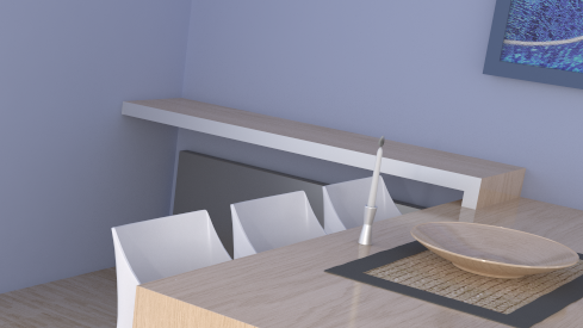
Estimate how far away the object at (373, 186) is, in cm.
332.2
